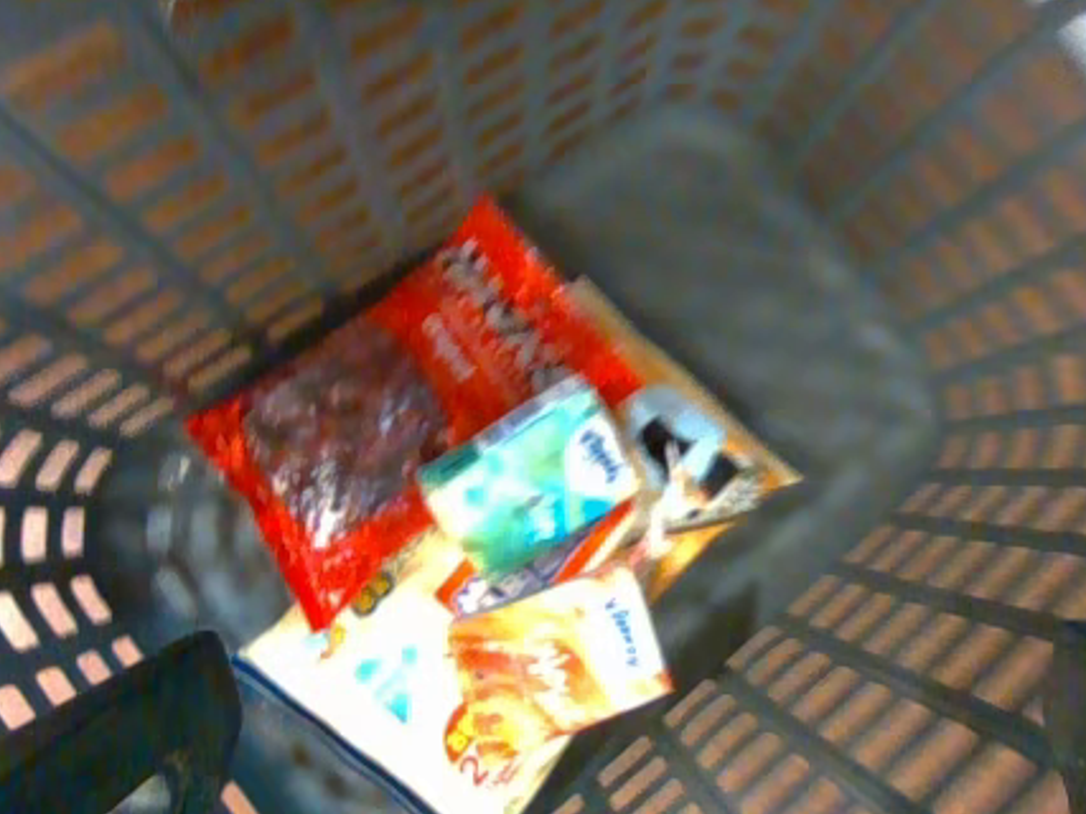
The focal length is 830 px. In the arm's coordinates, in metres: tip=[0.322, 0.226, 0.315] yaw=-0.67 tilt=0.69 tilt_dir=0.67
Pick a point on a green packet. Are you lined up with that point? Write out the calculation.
Green packet: at (535, 479)
Going straight down, the gripper lands at: (528, 591)
Error right in the picture ~ 0.000 m
Error up in the picture ~ 0.042 m
Picture right, in the arm's axes = (cos(yaw), sin(yaw)) = (cos(-0.67), sin(-0.67)) = (0.784, -0.621)
Picture up, in the arm's axes = (-sin(yaw), cos(yaw)) = (0.621, 0.784)
Move = error right * picture right + error up * picture up = 0.000 * (0.784, -0.621) + 0.042 * (0.621, 0.784) = (0.026, 0.033) m
Target = tip + move = (0.322, 0.226) + (0.026, 0.033) = (0.348, 0.259) m
Distance to move = sqrt(0.026**2 + 0.033**2) = 0.042 m
Lined up (within 0.02 m)? 0.042 >= 0.02, so no
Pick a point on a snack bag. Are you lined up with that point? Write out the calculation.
Snack bag: at (558, 657)
Going straight down, the gripper lands at: (528, 591)
Error right in the picture ~ 0.013 m
Error up in the picture ~ -0.026 m
Picture right, in the arm's axes = (cos(yaw), sin(yaw)) = (cos(-0.67), sin(-0.67)) = (0.784, -0.621)
Picture up, in the arm's axes = (-sin(yaw), cos(yaw)) = (0.621, 0.784)
Move = error right * picture right + error up * picture up = 0.013 * (0.784, -0.621) + (-0.026) * (0.621, 0.784) = (-0.006, -0.028) m
Target = tip + move = (0.322, 0.226) + (-0.006, -0.028) = (0.316, 0.198) m
Distance to move = sqrt((-0.006)**2 + (-0.028)**2) = 0.029 m
Lined up (within 0.02 m)? 0.029 >= 0.02, so no
